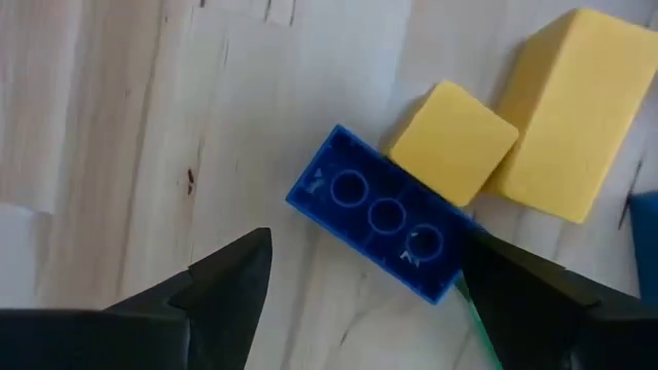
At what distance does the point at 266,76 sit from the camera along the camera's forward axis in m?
0.134

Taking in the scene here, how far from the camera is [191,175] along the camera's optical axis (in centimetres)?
13.8

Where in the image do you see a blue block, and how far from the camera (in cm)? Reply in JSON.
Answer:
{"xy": [386, 215], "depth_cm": 11.4}

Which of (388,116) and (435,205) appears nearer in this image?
(435,205)

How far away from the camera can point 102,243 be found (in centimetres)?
14.2

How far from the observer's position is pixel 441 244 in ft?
0.368

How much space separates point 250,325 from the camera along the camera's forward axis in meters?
0.089

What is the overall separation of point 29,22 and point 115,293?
11.9 centimetres

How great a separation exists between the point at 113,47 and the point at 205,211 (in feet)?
0.253

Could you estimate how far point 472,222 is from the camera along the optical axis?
111 millimetres

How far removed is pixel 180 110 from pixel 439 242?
0.114m

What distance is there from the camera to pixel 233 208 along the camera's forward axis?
0.454 feet

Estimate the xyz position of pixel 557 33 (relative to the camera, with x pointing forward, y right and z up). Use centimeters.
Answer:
(10.5, 7.2, 4.9)

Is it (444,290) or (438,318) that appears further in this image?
(438,318)

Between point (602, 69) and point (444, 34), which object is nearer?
point (602, 69)

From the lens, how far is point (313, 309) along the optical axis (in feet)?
0.460

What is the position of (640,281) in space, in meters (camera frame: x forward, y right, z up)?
(0.130, 0.121, -0.038)

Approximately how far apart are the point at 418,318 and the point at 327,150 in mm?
81
